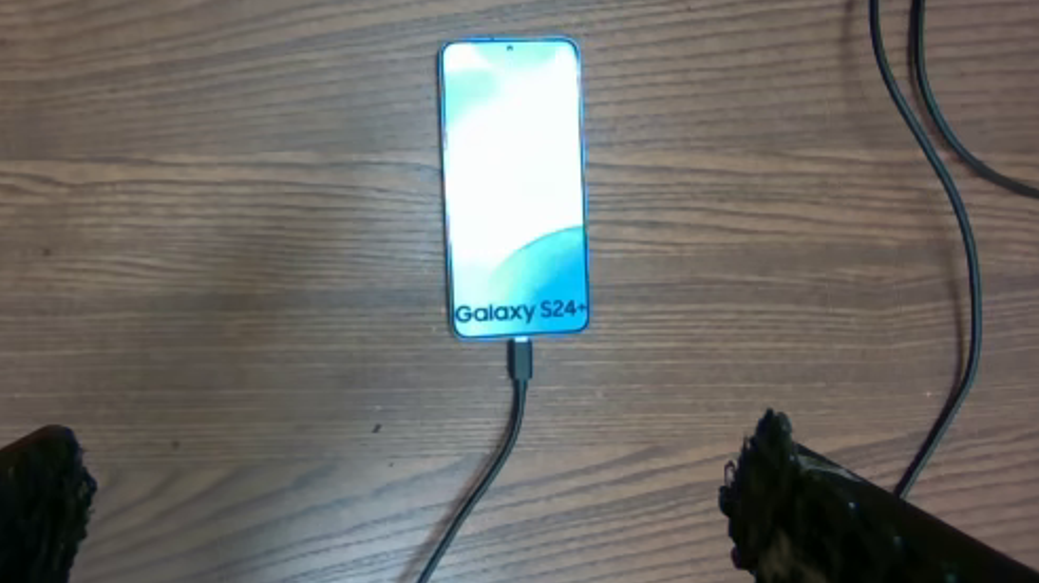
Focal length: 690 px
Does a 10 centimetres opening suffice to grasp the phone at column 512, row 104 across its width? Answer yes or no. Yes
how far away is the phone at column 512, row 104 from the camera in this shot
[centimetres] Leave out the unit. 36.3
